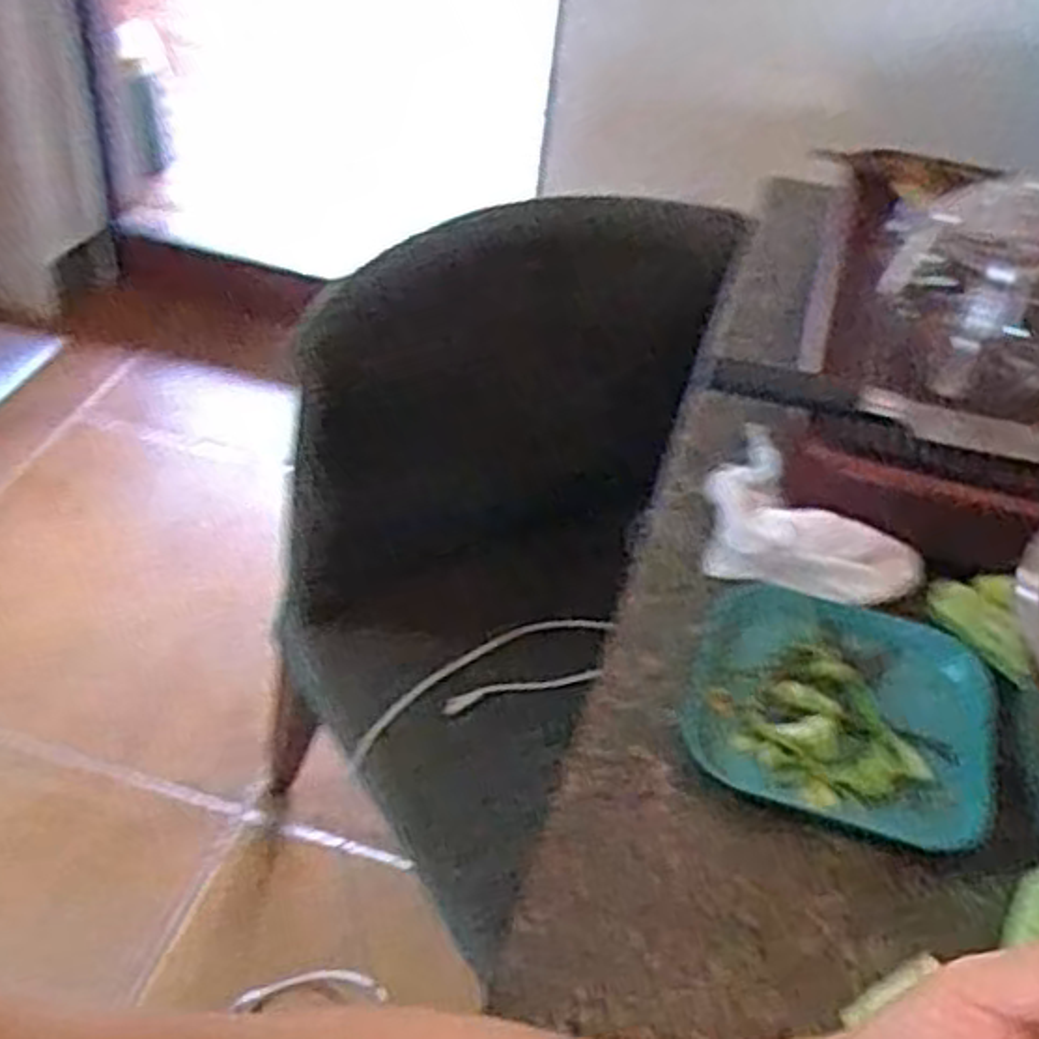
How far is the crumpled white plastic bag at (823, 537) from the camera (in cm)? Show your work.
Opposite edges: (719, 465), (889, 603)
Actual size ≈ 13.3 cm
Apparent size = √((889 − 719)² + (603 − 465)²) = 219 px
Focal length ≈ 1130 px
Depth = focal length × actual size / apparent size = 1130 × 13.3 / 219 = 68.6 cm
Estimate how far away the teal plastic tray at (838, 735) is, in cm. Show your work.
Opposite edges: (688, 670), (998, 759)
Actual size ≈ 16.8 cm
Apparent size = √((998 − 688)² + (759 − 670)²) = 323 px
Depth = focal length × actual size / apparent size = 1130 × 16.8 / 323 = 58.8 cm
